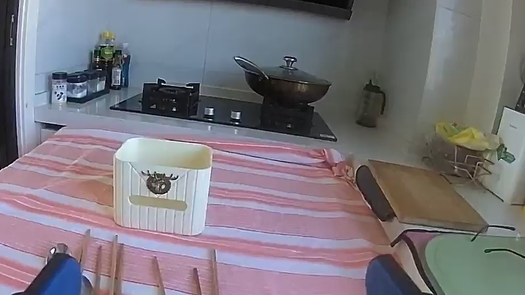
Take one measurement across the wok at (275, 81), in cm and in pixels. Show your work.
True span ≈ 28.6 cm
Endpoints: (246, 81), (327, 81)
Span in the image = 327 - 246 = 81 px
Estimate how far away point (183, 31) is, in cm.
146.9
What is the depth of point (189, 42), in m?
1.48
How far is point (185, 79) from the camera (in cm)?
153.3
